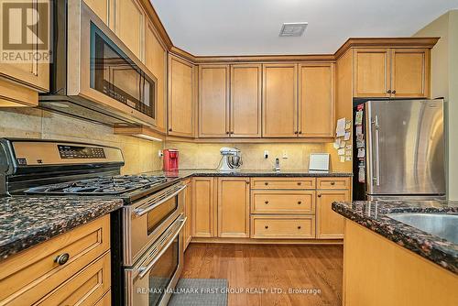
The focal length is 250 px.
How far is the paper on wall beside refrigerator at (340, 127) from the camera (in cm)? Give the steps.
Opposite edges: (341, 118), (340, 137)
True span ≈ 22.9 cm
Span in pixels = √((341 - 340)² + (137 - 118)²) = 19 px
Depth = focal length · true span / span in pixels = 250 · 22.9 / 19 = 301.3 cm
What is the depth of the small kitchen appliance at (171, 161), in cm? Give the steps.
Opposite edges: (170, 148), (170, 171)
True span ≈ 29.4 cm
Span in pixels = 171 - 148 = 23 px
Depth = focal length · true span / span in pixels = 250 · 29.4 / 23 = 319.6 cm
